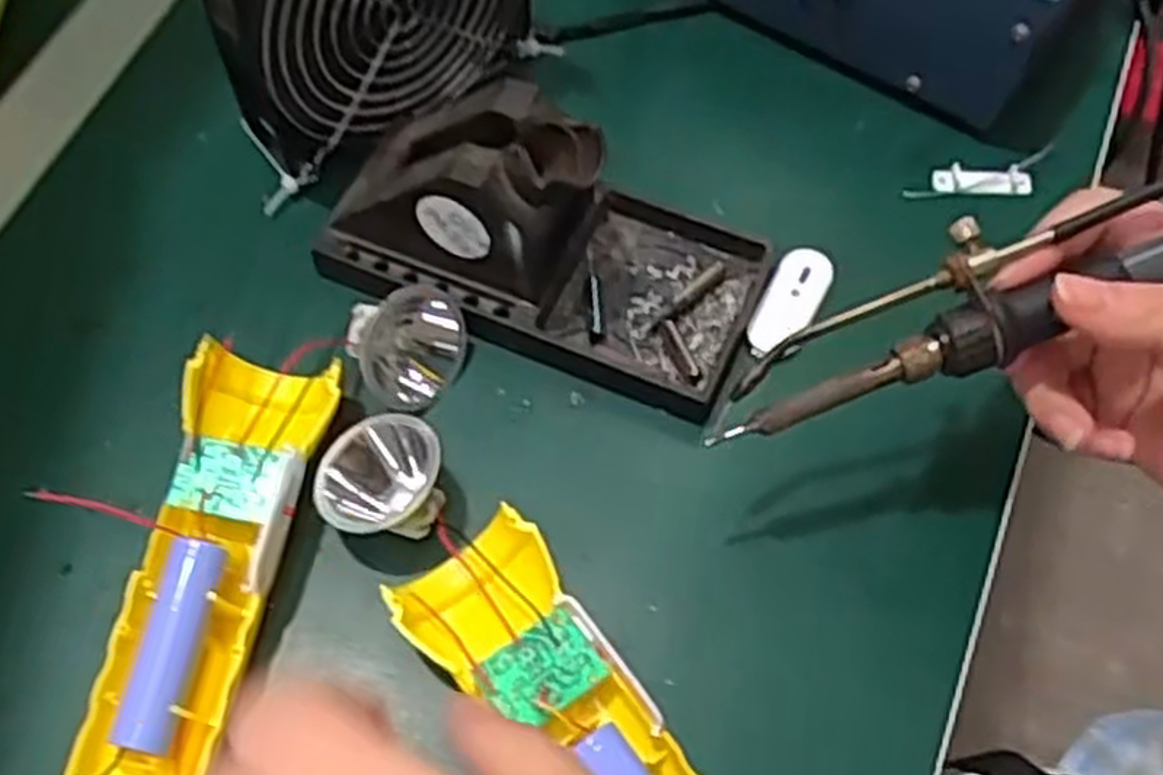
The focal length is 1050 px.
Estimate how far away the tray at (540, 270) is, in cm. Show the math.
Opposite edges: (369, 157), (754, 311)
Actual size ~ 14.8 cm
Size in the image = sqrt((754 - 369)**2 + (311 - 157)**2) = 415 px
Distance = focal length * actual size / size in the image = 1050 * 14.8 / 415 = 37.4 cm
